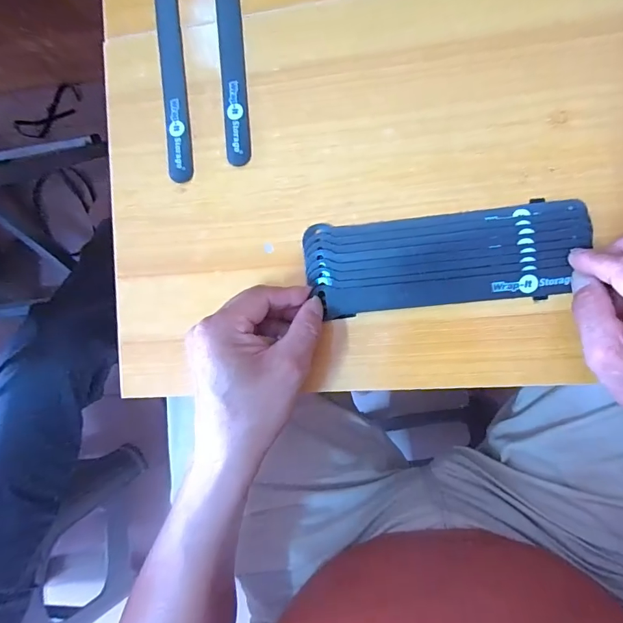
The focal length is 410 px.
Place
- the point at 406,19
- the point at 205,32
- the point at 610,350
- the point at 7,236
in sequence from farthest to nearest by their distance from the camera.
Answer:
the point at 7,236, the point at 205,32, the point at 406,19, the point at 610,350

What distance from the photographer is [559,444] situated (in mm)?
343

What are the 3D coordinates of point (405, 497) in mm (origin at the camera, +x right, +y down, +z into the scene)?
(92, 179, 384)

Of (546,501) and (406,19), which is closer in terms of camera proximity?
(406,19)

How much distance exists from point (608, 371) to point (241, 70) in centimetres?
34.0

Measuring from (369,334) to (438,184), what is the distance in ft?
0.395

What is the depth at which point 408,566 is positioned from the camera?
0.293m

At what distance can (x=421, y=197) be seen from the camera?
291 mm

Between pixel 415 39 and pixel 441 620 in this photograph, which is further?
pixel 415 39

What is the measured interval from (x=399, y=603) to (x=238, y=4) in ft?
1.512

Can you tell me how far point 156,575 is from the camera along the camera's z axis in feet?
0.900

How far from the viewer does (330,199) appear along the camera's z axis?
0.309 m

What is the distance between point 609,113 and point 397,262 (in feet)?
0.580

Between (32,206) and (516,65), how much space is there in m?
1.037

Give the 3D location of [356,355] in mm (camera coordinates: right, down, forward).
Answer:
(35, 33, 304)

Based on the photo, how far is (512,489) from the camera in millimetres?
363

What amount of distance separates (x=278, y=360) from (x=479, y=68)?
250 mm

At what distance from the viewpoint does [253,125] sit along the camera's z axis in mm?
328

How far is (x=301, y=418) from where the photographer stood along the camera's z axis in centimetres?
37.8

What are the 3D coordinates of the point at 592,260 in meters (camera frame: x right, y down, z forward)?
(0.177, -0.032, 0.241)

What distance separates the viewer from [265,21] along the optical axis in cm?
32.5

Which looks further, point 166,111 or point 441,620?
point 166,111

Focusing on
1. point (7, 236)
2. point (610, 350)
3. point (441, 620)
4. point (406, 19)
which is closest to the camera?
point (610, 350)
